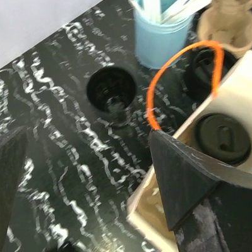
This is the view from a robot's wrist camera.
How far must I translate sideways so my jaws align with the coffee @ (223, 136) in centimetres? 20.0 centimeters right
In this picture, how far from the camera is the coffee @ (223, 136) in centimetres? 36.8 centimeters
how far is the blue cup @ (159, 34) away from the gripper tips
Use centimetres. 34.2 centimeters
Quick one: lateral offset from the jaws to the lidless black cup @ (110, 90) in centimetres? 3.9 centimeters right
